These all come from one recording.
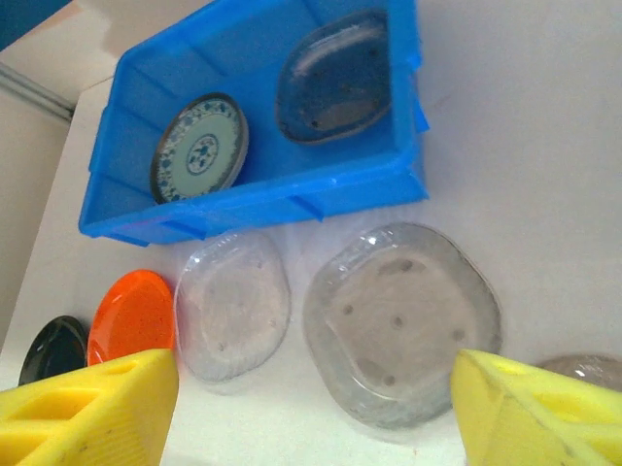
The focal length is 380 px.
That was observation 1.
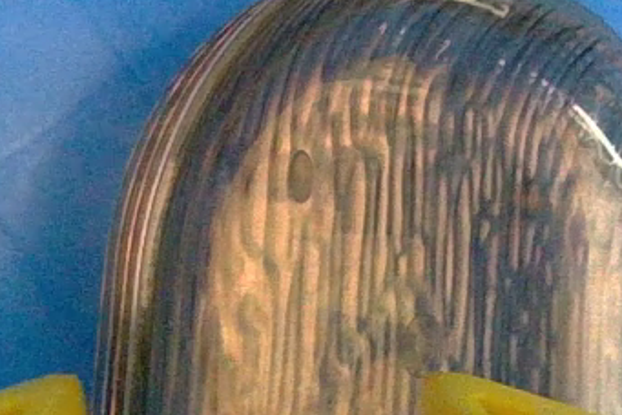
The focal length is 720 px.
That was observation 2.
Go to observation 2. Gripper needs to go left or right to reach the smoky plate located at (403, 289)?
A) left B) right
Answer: B
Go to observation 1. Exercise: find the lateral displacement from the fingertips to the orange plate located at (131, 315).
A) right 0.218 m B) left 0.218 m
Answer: B
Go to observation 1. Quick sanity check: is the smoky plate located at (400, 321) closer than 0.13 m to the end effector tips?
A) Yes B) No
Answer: B
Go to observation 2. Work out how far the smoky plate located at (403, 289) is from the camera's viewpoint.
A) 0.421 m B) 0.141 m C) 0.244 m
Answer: B
